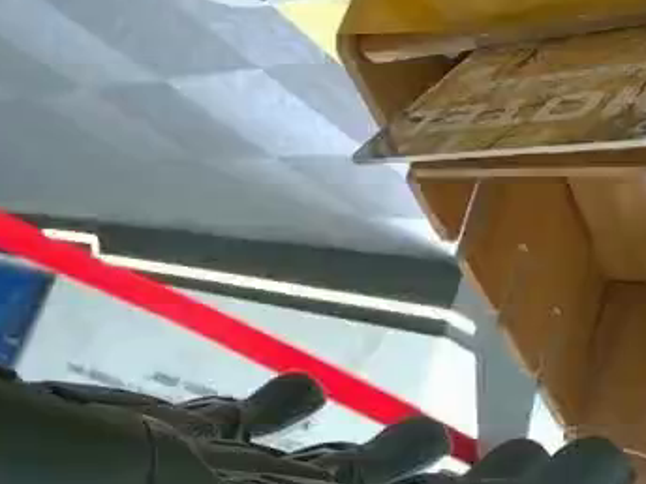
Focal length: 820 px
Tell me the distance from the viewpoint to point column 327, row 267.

347.2cm from the camera.

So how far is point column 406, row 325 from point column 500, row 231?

The distance is about 304.3cm.

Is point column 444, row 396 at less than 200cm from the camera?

nope

